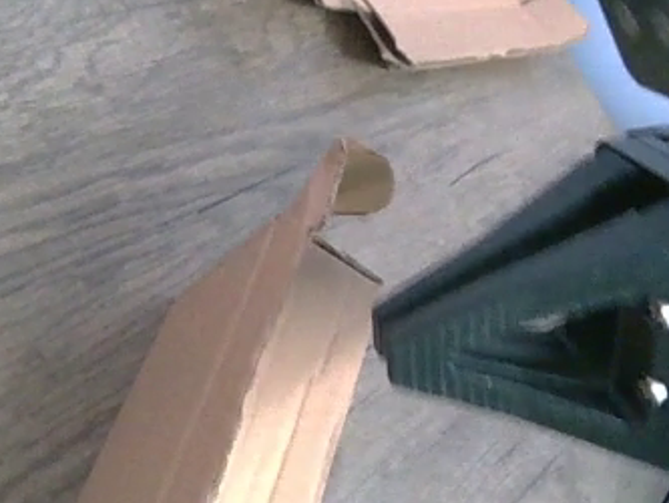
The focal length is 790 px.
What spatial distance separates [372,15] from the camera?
491 millimetres

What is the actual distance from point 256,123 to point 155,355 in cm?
16.1

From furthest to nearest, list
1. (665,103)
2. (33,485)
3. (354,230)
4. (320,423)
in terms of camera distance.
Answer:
1. (665,103)
2. (354,230)
3. (33,485)
4. (320,423)

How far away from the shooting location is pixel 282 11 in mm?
482

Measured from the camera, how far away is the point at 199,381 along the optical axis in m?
0.25

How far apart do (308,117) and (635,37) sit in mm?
286

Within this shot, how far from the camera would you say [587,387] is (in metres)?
0.21

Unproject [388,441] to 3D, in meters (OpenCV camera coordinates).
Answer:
(0.028, 0.097, 0.398)

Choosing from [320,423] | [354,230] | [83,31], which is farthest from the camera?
[354,230]

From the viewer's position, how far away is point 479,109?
0.57 metres

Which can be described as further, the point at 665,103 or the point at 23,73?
the point at 665,103

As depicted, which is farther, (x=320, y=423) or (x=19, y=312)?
(x=19, y=312)

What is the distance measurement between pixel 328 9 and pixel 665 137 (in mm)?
326

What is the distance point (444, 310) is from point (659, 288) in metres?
0.05

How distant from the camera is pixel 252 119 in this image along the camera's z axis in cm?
43.2

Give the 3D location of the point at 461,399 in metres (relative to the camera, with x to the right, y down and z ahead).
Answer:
(0.032, 0.037, 0.196)

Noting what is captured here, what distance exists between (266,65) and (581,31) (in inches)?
12.13

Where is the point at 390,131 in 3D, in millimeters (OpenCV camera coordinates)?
(35, -75, 499)

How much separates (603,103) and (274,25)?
37.3cm

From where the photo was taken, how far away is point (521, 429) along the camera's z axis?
461mm

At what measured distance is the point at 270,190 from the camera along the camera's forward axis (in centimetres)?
41.8

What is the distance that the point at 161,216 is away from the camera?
371 millimetres

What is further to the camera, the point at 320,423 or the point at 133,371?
the point at 133,371
